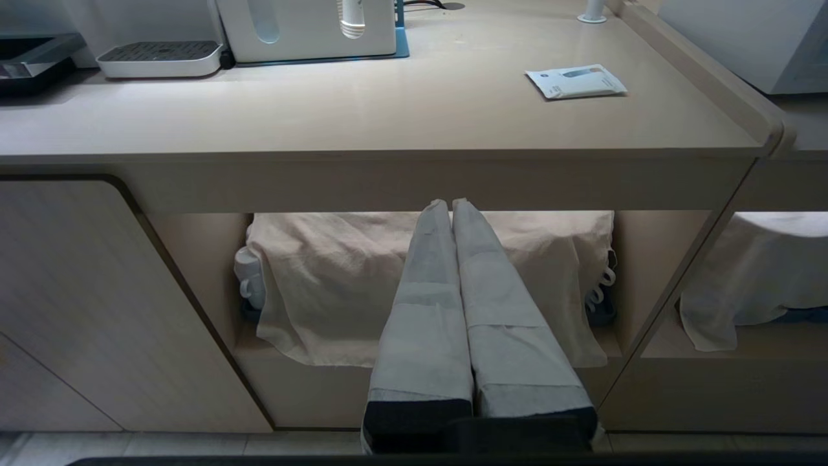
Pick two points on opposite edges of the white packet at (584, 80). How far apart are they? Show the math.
Physical size ≈ 12.4 cm
Edges: (536, 85), (616, 78)
Apparent size = √((616 - 536)² + (85 - 78)²) = 80 px
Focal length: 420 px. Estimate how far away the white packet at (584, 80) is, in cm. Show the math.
Distance from the camera = focal length · physical size / apparent size = 420 · 12.4 / 80 = 65.1 cm
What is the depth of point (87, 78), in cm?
70.8
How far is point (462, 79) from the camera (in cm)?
65.8
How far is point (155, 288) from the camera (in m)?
0.707
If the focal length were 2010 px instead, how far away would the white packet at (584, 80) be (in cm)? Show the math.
Distance from the camera = focal length · physical size / apparent size = 2010 · 12.4 / 80 = 311.6 cm
